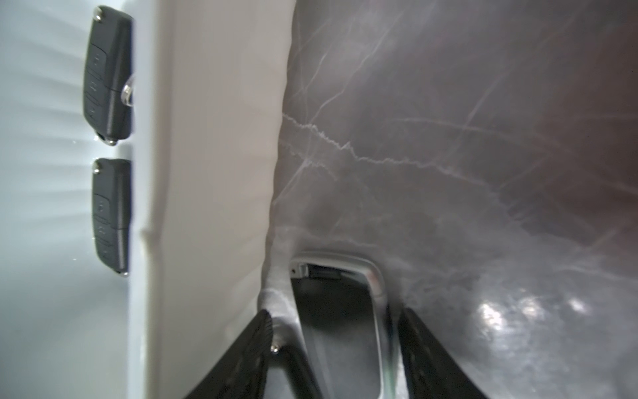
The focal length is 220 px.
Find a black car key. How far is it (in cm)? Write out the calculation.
Pixel: (111, 171)
Edges: (111, 159), (111, 268)
Apparent size = 268 - 159 = 109 px
Actual size ~ 6.2 cm
Depth = focal length * actual size / apparent size = 220 * 6.2 / 109 = 12.5 cm
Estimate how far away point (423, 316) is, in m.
0.090
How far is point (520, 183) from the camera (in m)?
0.075
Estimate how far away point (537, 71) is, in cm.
7.0
